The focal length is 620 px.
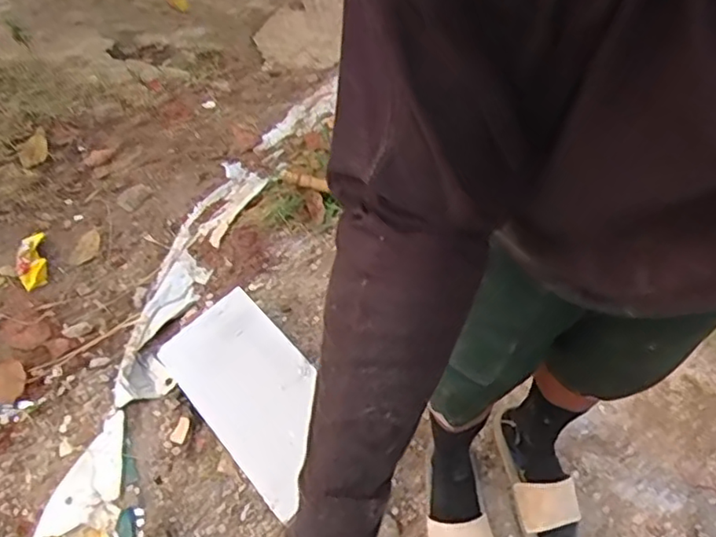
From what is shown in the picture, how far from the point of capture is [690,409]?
4.357 feet

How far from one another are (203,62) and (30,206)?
0.719m

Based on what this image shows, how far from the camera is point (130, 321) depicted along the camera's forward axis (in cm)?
133.2

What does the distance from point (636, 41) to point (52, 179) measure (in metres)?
1.685

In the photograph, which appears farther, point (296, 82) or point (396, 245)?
point (296, 82)

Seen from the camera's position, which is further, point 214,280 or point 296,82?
point 296,82

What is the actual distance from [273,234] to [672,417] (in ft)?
3.104

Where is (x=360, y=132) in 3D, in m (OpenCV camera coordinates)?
(0.001, -0.073, 0.328)

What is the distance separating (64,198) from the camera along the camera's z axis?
5.240 ft

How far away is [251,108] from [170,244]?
0.612 metres

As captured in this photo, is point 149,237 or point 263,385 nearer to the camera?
point 263,385

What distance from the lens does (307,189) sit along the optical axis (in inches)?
59.62

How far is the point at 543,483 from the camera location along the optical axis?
106.8 centimetres

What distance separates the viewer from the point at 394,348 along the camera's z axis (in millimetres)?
377

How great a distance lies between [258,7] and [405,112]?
2120 millimetres

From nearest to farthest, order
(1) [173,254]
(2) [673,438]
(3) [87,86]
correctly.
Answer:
(2) [673,438]
(1) [173,254]
(3) [87,86]

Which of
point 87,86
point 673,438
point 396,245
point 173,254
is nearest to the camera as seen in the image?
point 396,245

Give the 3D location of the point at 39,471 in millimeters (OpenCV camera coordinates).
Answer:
(-568, 361, 1097)

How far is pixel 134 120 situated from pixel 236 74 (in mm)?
383

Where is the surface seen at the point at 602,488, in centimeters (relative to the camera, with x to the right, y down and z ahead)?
(44.3, 39.9, 114.9)

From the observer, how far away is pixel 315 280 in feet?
4.328

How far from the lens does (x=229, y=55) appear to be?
2018mm

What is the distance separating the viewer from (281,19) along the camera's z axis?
85.00 inches
